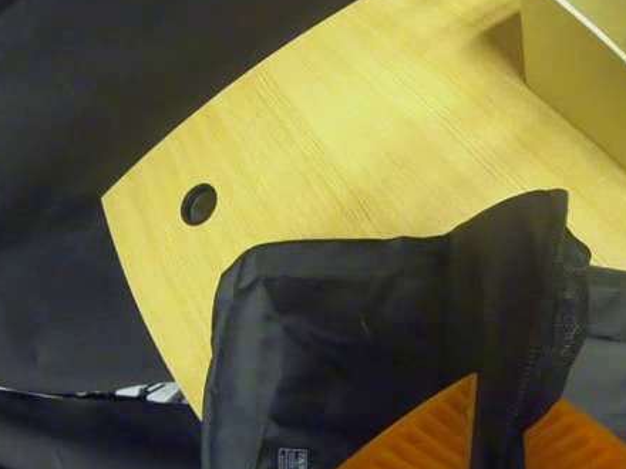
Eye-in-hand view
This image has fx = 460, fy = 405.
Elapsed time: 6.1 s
Find which of the point @ (591, 49) and the wooden table @ (372, 98) lies farther from the camera. Answer: wooden table
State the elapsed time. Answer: The elapsed time is 6.1 seconds.
What's the as-the-crow-flies distance from the point @ (372, 340) to the wooden table @ (372, 98)? In cm, please. Digits only. Answer: 31.3
From the point @ (591, 49), how far is the point at (234, 365)? In cm, please. Digits only. Answer: 40.8
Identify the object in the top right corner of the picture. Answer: It is a plain, box-like object with a pale edge.
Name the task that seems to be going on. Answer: Handling a black zippered fabric item
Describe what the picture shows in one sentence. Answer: A gripper with orange ridged fingers is at a black fabric item with a zipper, which lies on a light wooden surface with a round dark hole and a box-like object in the corner.
